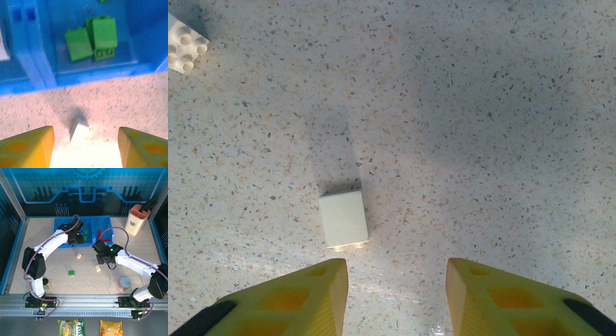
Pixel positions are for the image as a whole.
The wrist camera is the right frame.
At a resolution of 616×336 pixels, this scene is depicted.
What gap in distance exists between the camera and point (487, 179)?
219 mm

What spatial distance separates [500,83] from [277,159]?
7.24 inches

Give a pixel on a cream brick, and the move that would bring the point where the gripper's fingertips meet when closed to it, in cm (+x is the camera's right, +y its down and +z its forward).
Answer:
(343, 219), offset (-3.7, 0.1, 10.6)

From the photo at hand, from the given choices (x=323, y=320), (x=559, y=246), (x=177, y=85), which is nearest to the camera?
(x=323, y=320)

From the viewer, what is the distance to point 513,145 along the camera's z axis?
0.219 metres

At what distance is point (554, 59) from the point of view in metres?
0.217

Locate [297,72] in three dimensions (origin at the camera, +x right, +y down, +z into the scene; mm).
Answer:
(-72, -75, 208)

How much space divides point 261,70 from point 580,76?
0.828 ft

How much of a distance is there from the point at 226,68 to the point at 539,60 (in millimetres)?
244

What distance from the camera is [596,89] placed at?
0.724 ft

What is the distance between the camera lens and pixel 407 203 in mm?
217

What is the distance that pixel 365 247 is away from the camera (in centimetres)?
21.7

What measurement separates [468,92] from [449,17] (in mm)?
60

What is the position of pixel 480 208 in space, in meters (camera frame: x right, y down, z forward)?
(0.070, 0.030, 0.220)

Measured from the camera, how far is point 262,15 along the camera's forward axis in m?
0.204

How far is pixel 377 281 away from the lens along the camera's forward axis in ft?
0.717

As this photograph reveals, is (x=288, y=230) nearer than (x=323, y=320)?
No

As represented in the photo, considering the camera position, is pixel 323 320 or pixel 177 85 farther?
pixel 177 85
